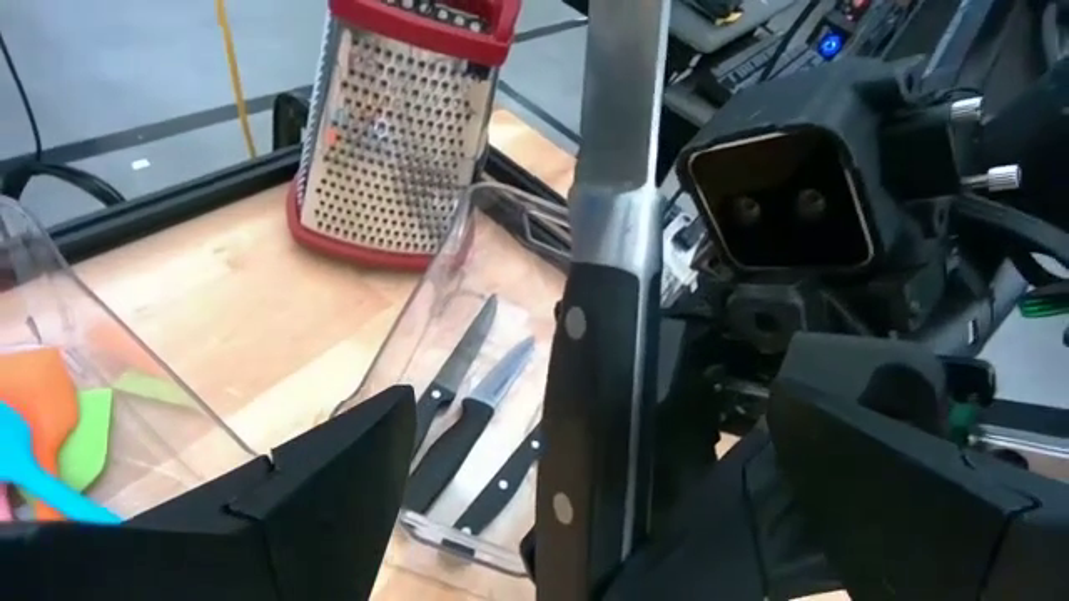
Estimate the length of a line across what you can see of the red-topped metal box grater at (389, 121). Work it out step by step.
Actual size: about 12.0 cm
Opposite edges: (311, 105), (484, 141)
Size in the image = sqrt((484 - 311)^2 + (141 - 105)^2) = 177 px
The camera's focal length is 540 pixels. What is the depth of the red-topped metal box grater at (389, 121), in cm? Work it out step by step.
Distance = focal length * actual size / size in the image = 540 * 12.0 / 177 = 36.6 cm
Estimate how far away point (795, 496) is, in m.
0.10
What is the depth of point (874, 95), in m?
0.12
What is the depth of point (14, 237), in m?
0.33
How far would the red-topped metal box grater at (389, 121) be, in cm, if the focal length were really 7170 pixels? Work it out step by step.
Distance = focal length * actual size / size in the image = 7170 * 12.0 / 177 = 486.1 cm
